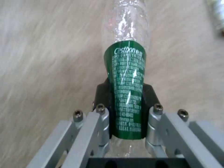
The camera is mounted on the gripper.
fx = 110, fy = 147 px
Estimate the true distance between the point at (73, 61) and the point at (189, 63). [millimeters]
224
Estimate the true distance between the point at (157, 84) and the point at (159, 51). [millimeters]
48
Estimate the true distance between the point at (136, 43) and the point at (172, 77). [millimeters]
140
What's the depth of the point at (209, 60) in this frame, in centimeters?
24.7
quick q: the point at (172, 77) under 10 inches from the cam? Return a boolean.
true
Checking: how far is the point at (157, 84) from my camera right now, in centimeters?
20.1
